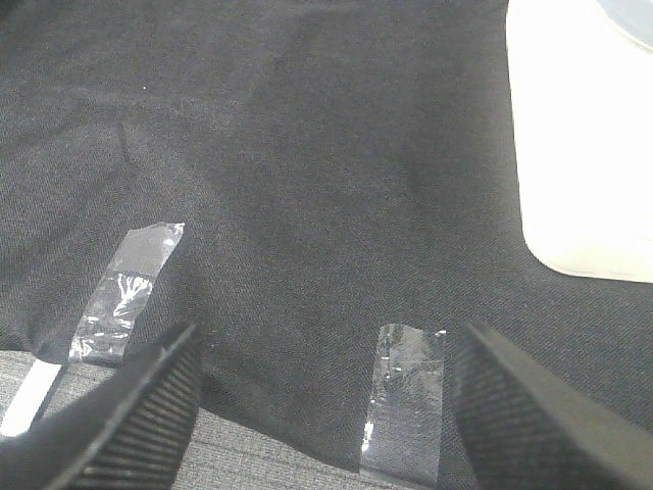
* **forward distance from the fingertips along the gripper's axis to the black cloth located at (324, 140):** 33.7 centimeters.
